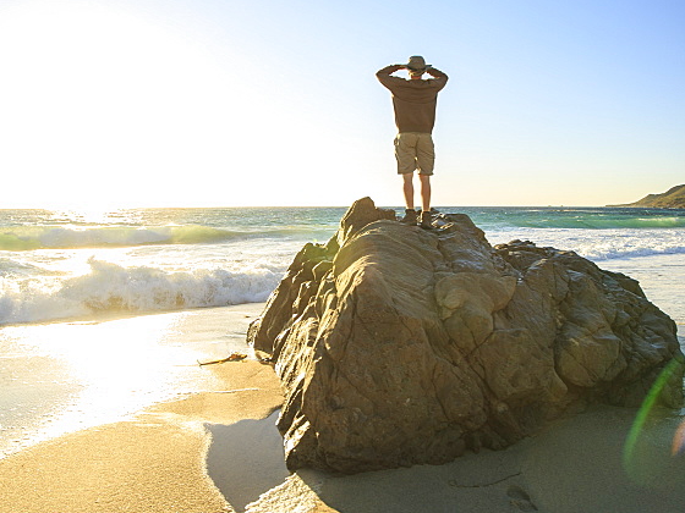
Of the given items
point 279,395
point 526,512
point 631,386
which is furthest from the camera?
point 279,395

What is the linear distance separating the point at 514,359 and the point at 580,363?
712 millimetres

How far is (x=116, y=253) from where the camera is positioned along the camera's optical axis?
22.3 m

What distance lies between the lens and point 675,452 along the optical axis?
3316 millimetres

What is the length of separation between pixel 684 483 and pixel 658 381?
1409 millimetres

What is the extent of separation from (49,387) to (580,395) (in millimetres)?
5060

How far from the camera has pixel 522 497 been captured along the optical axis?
2.89m

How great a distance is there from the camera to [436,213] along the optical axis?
19.0 ft

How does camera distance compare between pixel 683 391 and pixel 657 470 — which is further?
pixel 683 391

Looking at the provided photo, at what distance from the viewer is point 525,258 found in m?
5.00

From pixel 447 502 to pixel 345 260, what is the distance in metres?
2.08

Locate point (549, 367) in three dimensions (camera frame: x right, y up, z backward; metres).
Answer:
(1.56, -0.84, -3.72)

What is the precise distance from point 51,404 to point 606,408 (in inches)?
193

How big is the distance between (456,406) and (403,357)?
0.51 metres

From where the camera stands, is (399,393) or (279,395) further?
(279,395)

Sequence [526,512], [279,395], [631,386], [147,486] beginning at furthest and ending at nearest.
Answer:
[279,395]
[631,386]
[147,486]
[526,512]

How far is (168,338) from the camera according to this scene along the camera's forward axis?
7335 mm

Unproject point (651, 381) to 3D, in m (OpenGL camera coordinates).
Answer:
(2.65, -1.08, -4.19)

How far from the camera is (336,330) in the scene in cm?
342

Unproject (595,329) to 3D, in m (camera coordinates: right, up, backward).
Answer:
(2.13, -0.62, -4.14)

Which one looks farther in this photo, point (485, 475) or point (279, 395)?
point (279, 395)

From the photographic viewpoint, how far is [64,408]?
186 inches

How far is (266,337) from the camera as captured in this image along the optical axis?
6.27 meters
